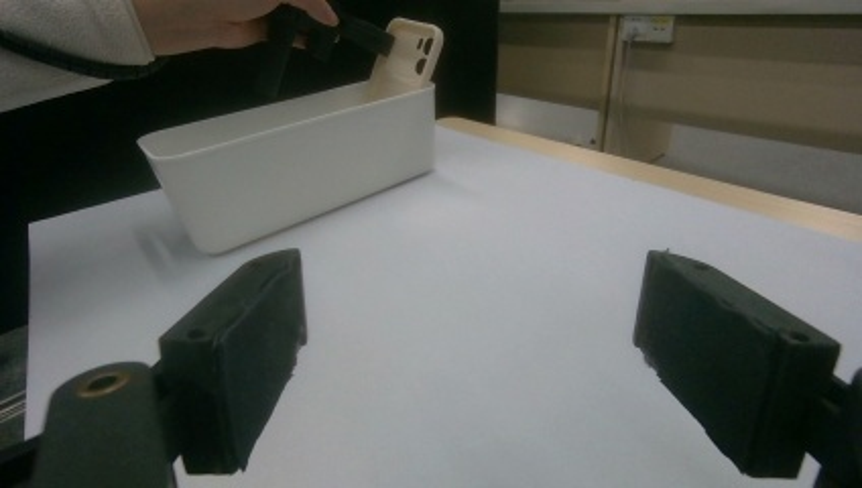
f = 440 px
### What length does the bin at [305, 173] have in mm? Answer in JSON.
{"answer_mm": 258}

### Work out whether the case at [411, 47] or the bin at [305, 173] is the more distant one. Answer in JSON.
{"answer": "case"}

